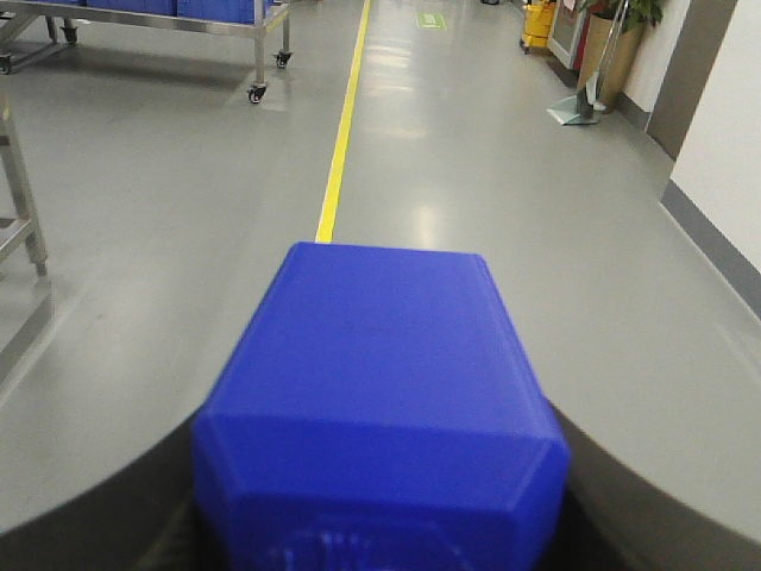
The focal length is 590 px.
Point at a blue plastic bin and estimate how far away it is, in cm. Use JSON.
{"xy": [376, 431], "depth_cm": 7.6}
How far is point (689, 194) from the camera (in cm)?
239.4
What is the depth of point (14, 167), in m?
1.590
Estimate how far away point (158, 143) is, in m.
2.644
